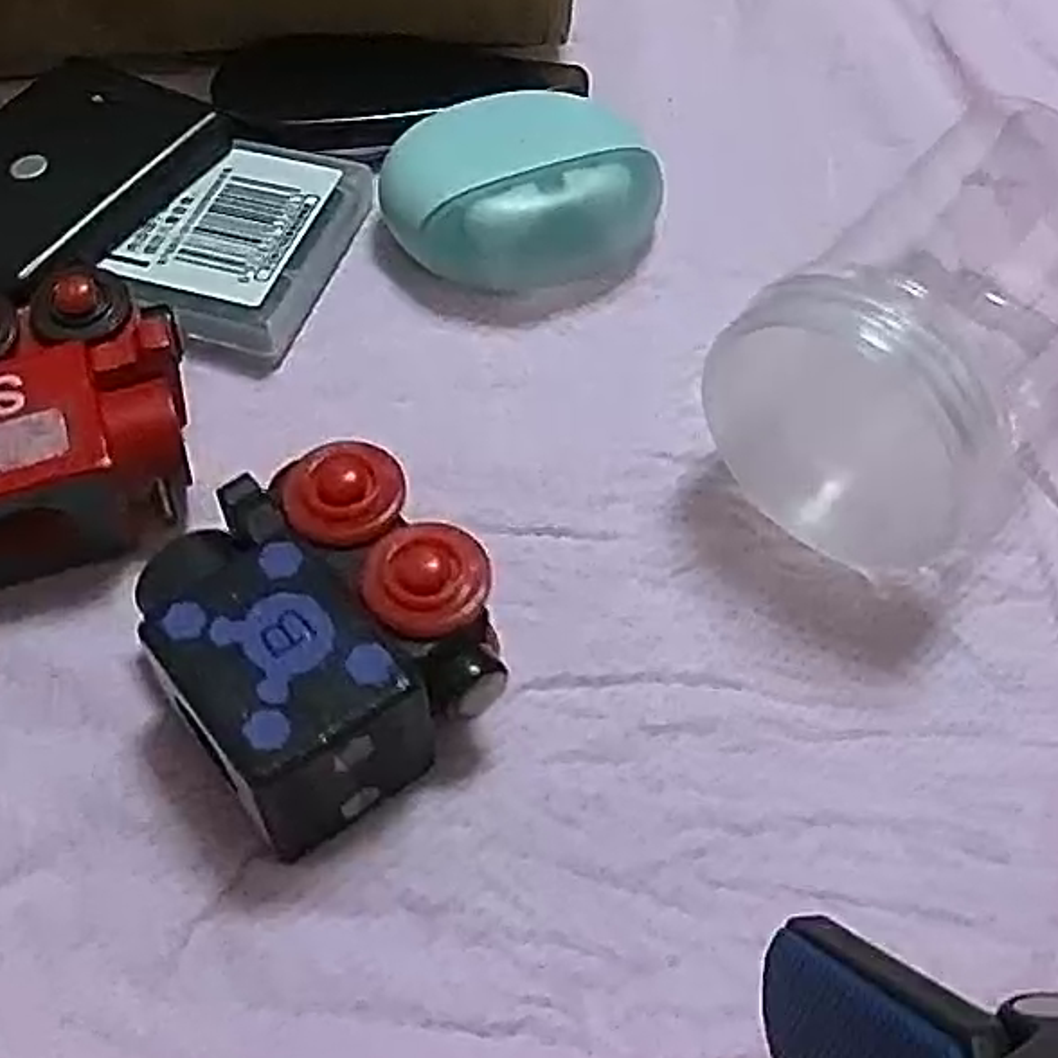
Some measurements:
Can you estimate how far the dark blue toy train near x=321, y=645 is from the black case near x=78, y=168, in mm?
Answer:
131 millimeters or so.
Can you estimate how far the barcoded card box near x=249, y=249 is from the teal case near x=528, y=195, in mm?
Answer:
56 millimeters or so.
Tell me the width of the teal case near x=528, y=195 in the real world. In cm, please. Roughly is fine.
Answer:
That'd be about 6 centimeters.
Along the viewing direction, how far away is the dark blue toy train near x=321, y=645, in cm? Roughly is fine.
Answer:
The camera is 19 centimeters from the dark blue toy train near x=321, y=645.
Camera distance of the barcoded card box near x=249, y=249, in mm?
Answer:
The camera is 259 millimeters from the barcoded card box near x=249, y=249.
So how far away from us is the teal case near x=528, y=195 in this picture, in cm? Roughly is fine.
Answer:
I'd say 25 centimeters.
